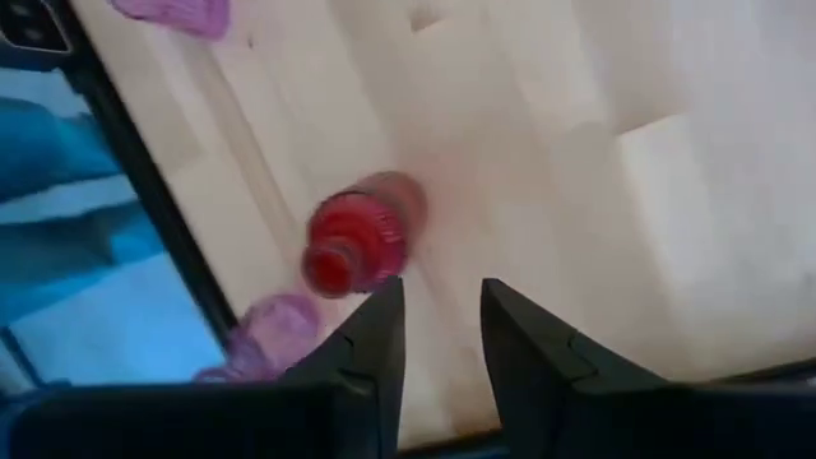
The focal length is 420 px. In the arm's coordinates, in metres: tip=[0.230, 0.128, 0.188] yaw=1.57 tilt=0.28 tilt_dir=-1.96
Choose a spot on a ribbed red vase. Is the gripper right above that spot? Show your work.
Ribbed red vase: at (366, 223)
Where the gripper would land: (493, 187)
Error right in the image ≈ -0.053 m
Error up in the image ≈ -0.003 m
Image right, in the arm's axes = (cos(yaw), sin(yaw)) = (cos(1.57), sin(1.57)) = (0.001, 1.000)
Image up, in the arm's axes = (-sin(yaw), cos(yaw)) = (-1.000, 0.001)
Move = error right × image right + error up × image up = -0.053 × (0.001, 1.000) + (-0.003) × (-1.000, 0.001) = (0.003, -0.053) m
Goal = tip + move = (0.230, 0.128) + (0.003, -0.053) = (0.233, 0.075) m
Distance to move = √(0.003² + (-0.053)²) = 0.053 m
Lined up (within 0.02 m)? 0.053 ≥ 0.02, so no
